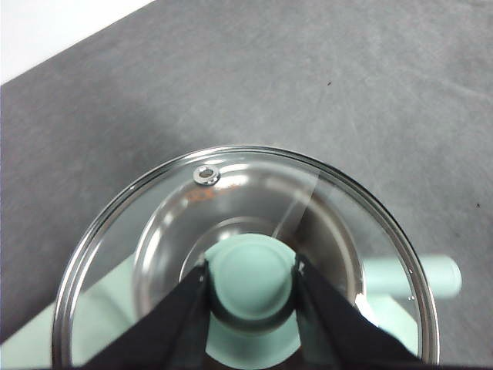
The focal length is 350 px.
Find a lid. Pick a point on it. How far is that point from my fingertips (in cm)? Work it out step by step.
Where the fingertips would meet: at (255, 269), depth: about 12.3 cm
Lid: at (211, 196), depth: about 17.8 cm
Forward = object depth - fingertip depth = 17.8 - 12.3 = 5.5 cm
Right of the fingertips: about -2.2 cm
Down from the fingertips: about -2.4 cm
Distance = sqrt(forward^2 + right^2 + down^2) = sqrt(5.5^2 + (-2.2)^2 + (-2.4)^2) = 6.4 cm
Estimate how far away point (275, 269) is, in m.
0.11
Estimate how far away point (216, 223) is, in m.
0.19
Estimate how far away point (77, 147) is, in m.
0.42
